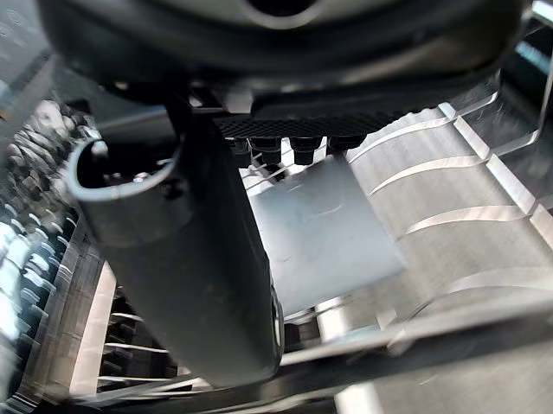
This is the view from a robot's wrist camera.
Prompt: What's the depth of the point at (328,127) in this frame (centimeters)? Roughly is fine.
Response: 8 cm

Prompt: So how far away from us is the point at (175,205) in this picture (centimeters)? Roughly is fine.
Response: 5 cm

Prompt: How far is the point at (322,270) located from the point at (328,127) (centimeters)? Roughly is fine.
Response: 7 cm

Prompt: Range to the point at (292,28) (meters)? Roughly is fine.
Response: 0.04 m

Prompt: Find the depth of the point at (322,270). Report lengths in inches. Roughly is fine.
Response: 5 in

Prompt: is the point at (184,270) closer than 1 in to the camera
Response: no

